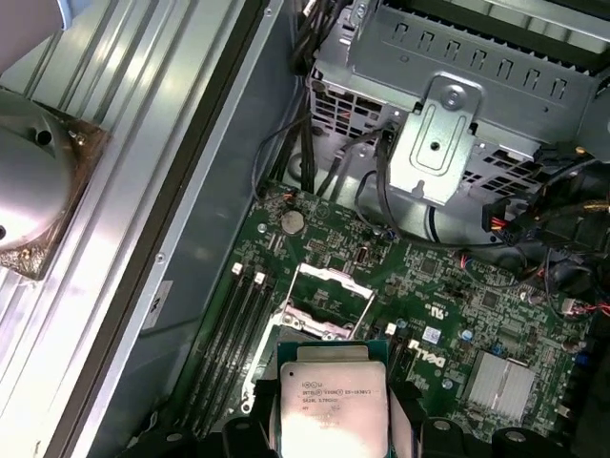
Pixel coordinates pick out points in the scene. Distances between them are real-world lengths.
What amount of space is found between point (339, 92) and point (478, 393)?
0.26 m

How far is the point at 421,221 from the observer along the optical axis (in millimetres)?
342

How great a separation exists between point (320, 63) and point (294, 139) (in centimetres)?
9.8

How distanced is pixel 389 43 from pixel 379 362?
8.57 inches

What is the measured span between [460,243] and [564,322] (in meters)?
0.11

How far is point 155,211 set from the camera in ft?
0.60

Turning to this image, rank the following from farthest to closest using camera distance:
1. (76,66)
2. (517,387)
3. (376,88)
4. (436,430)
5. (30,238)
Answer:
(76,66) → (30,238) → (517,387) → (376,88) → (436,430)

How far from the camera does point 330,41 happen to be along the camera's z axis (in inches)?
10.38

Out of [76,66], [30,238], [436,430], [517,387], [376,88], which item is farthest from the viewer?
[76,66]

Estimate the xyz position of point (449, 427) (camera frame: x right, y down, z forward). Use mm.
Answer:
(40, 54, 105)

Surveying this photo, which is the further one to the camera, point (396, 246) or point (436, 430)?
point (396, 246)

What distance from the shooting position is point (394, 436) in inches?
5.26

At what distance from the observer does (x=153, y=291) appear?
0.18 metres

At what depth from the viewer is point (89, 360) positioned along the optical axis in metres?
0.18

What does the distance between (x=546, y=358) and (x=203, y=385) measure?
0.950ft

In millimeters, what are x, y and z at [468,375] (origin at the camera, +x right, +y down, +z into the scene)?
(137, 118, 314)

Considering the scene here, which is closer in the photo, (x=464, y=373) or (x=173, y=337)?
(x=173, y=337)

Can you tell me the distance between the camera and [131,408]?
0.831 ft

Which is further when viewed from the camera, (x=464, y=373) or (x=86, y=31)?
(x=86, y=31)

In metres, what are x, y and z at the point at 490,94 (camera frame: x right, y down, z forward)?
(0.126, -0.095, 0.254)

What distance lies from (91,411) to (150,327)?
0.06 meters

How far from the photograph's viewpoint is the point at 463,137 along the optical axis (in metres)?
0.25

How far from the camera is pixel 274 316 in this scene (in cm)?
32.3
